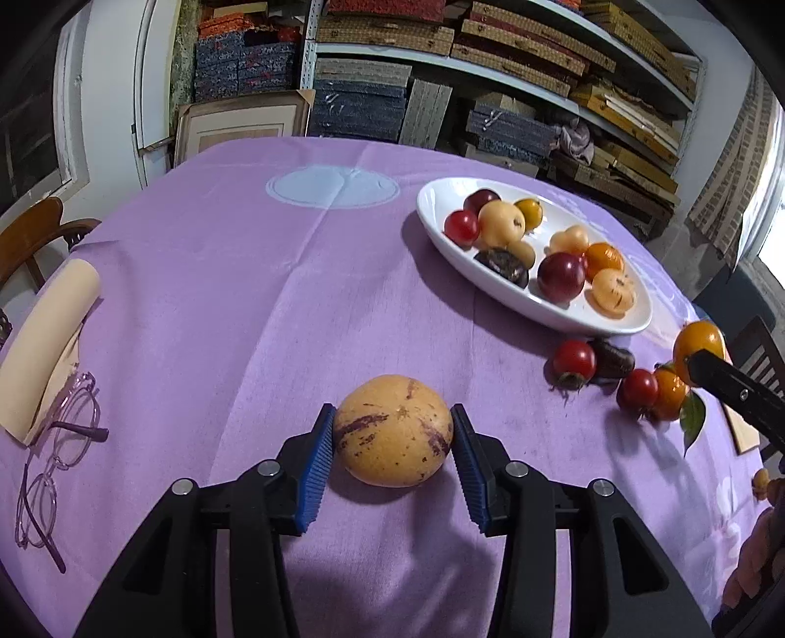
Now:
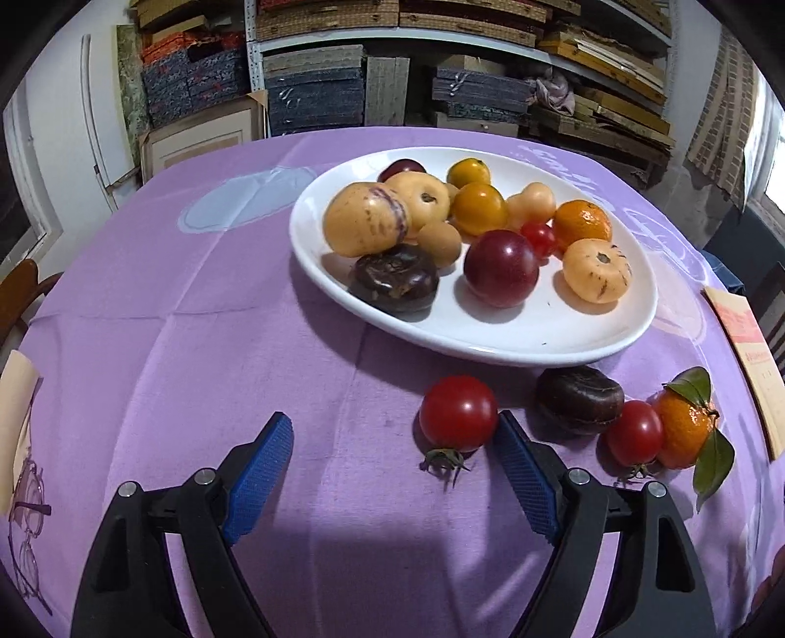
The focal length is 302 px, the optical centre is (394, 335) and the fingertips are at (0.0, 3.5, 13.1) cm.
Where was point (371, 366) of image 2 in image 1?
[484, 323]
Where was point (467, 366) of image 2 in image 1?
[548, 331]
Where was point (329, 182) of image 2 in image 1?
[440, 192]
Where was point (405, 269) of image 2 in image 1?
[511, 264]
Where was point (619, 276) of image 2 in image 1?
[629, 295]
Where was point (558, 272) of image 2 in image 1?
[587, 288]
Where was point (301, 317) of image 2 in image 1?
[425, 286]
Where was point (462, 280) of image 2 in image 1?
[536, 280]
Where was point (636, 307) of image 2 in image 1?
[638, 317]
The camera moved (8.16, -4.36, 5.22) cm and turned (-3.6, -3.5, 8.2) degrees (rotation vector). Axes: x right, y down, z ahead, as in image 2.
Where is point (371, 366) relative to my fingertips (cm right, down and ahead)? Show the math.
Same point in image 1: (484, 323)
Lens distortion: small
With the camera's turn undone = (484, 323) rotated by (3.6, 3.5, -8.2) degrees = (501, 289)
Shift in x = 501 − 371 = 130 px
Pixels from centre = 501 − 394 = 107 px
Depth = (focal length × move right − pixels from centre × move ahead) / shift = (302 × 8.16 − 107 × 5.22) / 130 = (2464.32 − 558.54) / 130 = 1905.78 / 130 = 14.7 cm
Right of the camera = (x − centre x) × depth / focal length = (371 − 394) × 14.7 / 302 = -1.1 cm
Down from the camera = (y − centre y) × depth / focal length = (366 − 335) × 14.7 / 302 = 1.5 cm
From the fingertips = (right, down, depth) − fingertips = (-1.1, 1.5, 14.7) − (0.0, 3.5, 13.1) = (-1.1, -2.0, 1.6) cm
Is that point where the fingertips would close? no
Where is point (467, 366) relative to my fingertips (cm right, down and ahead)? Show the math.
Same point in image 1: (548, 331)
Lens distortion: too large to triangulate
Depth by eye ≈ 14.5 cm
Right of the camera = (x − centre x) × depth / focal length = (467 − 394) × 14.5 / 302 = 3.5 cm
Down from the camera = (y − centre y) × depth / focal length = (366 − 335) × 14.5 / 302 = 1.5 cm
From the fingertips = (right, down, depth) − fingertips = (3.5, 1.5, 14.5) − (0.0, 3.5, 13.1) = (3.5, -2.0, 1.4) cm
Is that point where the fingertips would close? no
